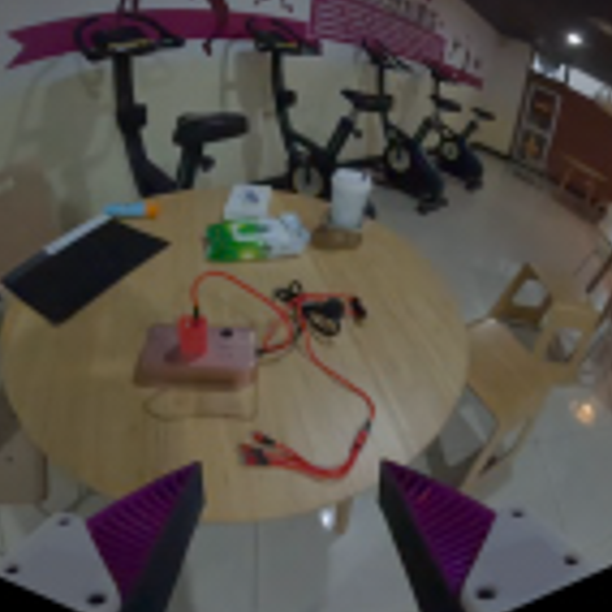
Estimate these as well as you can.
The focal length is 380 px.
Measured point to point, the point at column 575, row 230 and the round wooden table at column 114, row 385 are 509.2 cm apart.
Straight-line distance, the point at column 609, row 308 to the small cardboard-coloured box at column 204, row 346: 204.5 cm.
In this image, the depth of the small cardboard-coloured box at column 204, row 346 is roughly 49.2 cm.
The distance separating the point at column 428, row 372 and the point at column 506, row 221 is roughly 352.0 cm.
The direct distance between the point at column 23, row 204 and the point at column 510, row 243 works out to 347.2 cm.
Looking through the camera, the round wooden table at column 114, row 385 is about 46.7 cm away.
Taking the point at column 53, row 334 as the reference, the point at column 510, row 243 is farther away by 247.2 cm.
